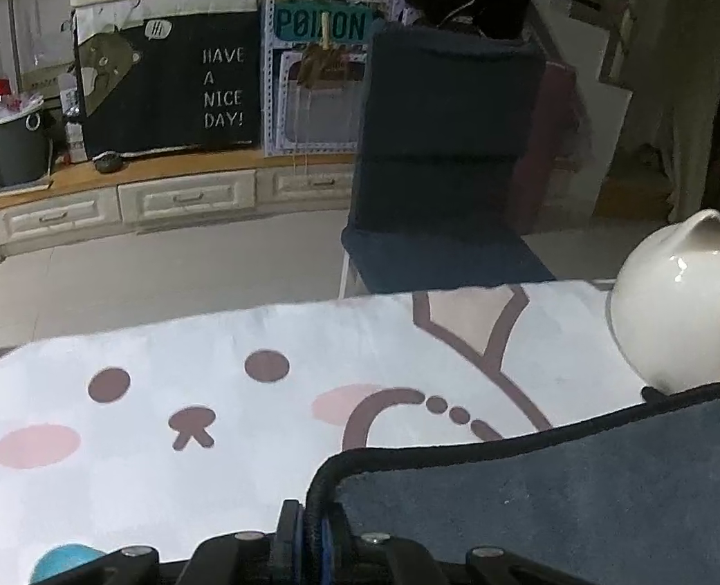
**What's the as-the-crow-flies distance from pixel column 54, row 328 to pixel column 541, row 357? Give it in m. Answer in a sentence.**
The direct distance between pixel column 54, row 328 and pixel column 541, row 357 works out to 1.47 meters.

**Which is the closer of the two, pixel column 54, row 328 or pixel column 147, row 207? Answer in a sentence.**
Between pixel column 54, row 328 and pixel column 147, row 207, the one closer to the camera is pixel column 54, row 328.

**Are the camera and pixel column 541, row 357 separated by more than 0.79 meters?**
No.

